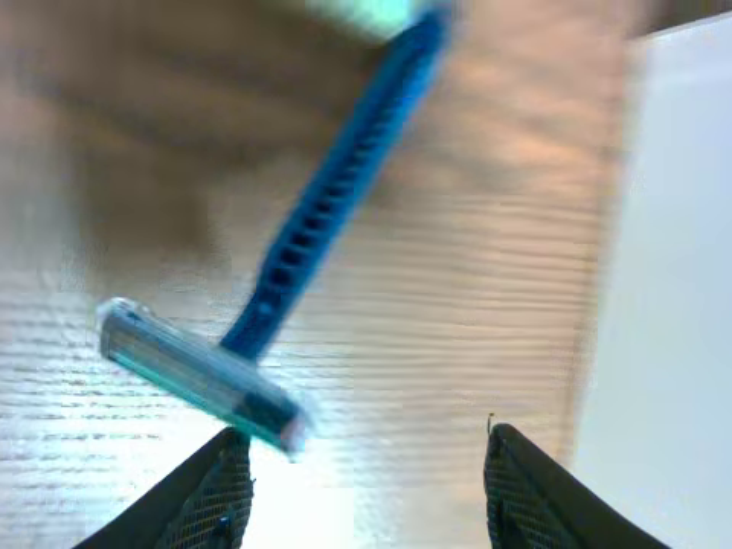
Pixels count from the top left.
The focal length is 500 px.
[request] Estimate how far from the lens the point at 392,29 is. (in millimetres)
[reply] roughly 137 millimetres
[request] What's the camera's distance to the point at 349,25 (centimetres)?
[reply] roughly 13.2 centimetres
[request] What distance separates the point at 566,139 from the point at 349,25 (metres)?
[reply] roughly 0.080 metres
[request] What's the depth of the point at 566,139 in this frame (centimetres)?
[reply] roughly 16.4 centimetres
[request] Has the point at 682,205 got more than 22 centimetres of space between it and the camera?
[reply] no
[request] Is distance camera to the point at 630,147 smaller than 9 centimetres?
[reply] no
